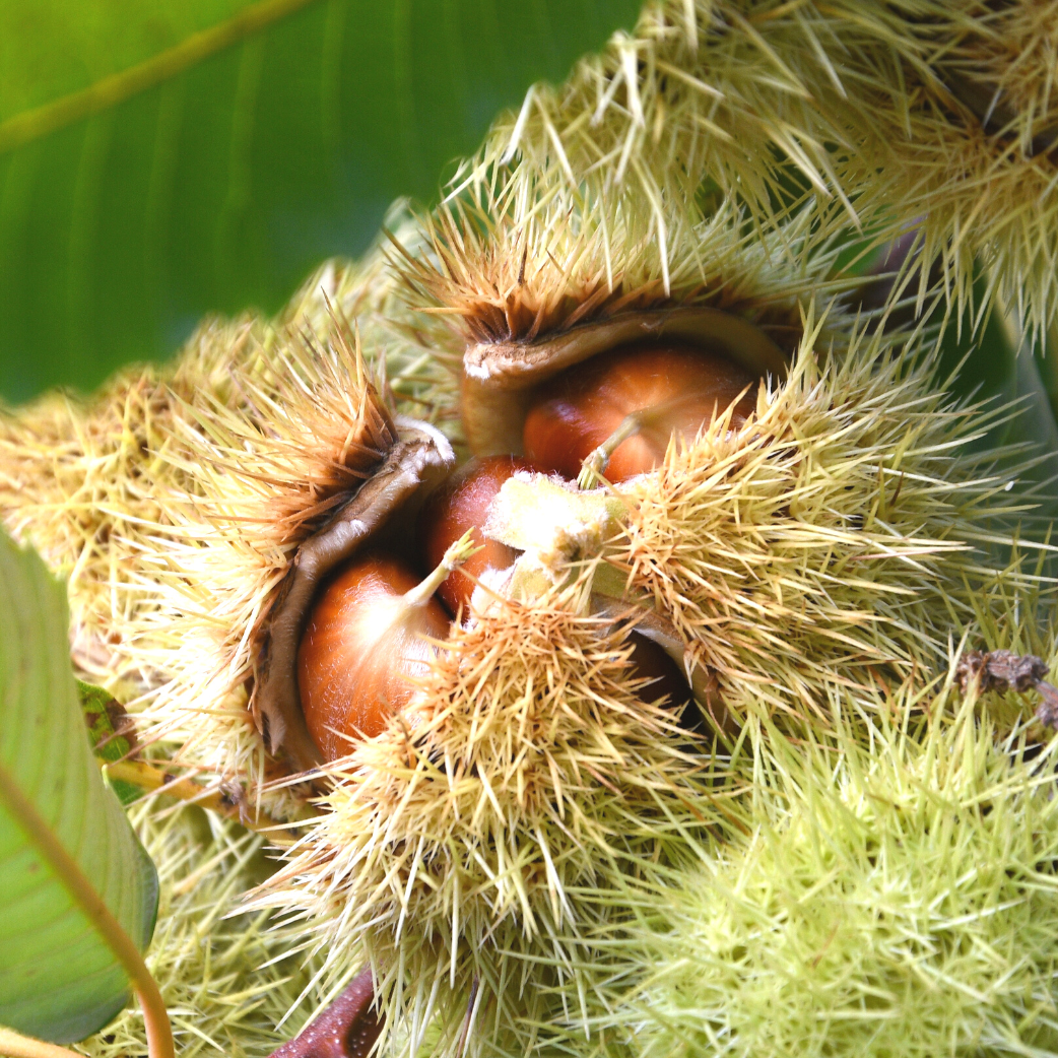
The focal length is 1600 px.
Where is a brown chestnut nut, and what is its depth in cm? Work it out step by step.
Location: (633, 407)
Edges: (523, 438), (753, 374)
Size in pixels = √((753 − 523)² + (438 − 374)²) = 239 px
Actual size ≈ 2.5 cm
Depth = focal length × actual size / size in pixels = 1600 × 2.5 / 239 = 16.7 cm
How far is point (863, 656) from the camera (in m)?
0.154
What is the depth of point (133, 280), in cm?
10.8
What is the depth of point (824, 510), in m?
0.152
